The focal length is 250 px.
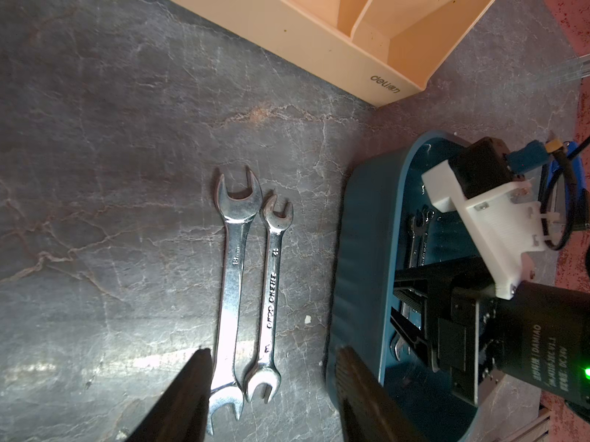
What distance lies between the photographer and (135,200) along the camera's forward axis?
0.462ft

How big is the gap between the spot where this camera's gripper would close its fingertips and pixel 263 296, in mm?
97

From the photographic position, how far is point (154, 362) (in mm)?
151

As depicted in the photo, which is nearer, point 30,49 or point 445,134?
point 30,49

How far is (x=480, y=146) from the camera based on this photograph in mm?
174

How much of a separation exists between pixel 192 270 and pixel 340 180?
0.144 meters

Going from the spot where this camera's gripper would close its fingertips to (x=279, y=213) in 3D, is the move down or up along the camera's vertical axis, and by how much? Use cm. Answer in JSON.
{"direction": "up", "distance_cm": 5.5}

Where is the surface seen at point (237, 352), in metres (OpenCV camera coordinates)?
(-0.043, 0.092, 0.183)

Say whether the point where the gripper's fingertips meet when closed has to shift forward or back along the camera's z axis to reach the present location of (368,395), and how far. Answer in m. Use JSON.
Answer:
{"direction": "back", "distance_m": 0.023}

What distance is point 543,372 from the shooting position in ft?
0.495

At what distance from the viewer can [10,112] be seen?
109mm

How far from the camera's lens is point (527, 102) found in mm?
450

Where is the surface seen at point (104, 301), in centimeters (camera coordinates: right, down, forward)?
(-11.1, 4.4, 13.5)

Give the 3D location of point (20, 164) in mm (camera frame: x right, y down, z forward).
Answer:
(-137, -27, 112)

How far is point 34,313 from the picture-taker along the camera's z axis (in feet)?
0.387

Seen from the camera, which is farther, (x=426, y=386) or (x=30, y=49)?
(x=426, y=386)

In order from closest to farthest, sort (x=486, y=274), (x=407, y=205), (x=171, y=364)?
(x=171, y=364) < (x=486, y=274) < (x=407, y=205)

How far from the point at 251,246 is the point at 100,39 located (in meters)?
0.146

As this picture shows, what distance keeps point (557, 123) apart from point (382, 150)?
20.54 inches

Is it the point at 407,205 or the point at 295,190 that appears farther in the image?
the point at 407,205

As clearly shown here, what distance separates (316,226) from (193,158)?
0.112m

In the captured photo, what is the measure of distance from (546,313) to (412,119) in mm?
201

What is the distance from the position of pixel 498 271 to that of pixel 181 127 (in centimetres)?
21.8

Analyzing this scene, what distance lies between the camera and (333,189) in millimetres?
226

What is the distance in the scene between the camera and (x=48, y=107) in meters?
0.117

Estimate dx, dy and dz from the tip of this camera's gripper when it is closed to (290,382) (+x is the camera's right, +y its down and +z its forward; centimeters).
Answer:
(0.3, 7.8, 11.6)

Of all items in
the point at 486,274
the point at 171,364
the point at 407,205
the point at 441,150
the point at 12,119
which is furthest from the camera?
the point at 407,205
